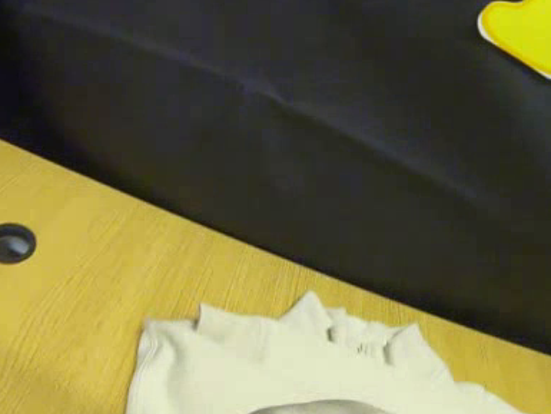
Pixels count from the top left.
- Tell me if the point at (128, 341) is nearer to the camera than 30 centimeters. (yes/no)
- no
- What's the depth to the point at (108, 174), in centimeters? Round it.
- 53 centimeters
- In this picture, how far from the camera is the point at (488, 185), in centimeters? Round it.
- 46 centimeters
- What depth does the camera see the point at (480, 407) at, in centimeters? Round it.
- 42 centimeters
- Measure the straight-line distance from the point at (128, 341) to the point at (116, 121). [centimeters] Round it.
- 27 centimeters
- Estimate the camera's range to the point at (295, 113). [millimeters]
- 448 millimeters
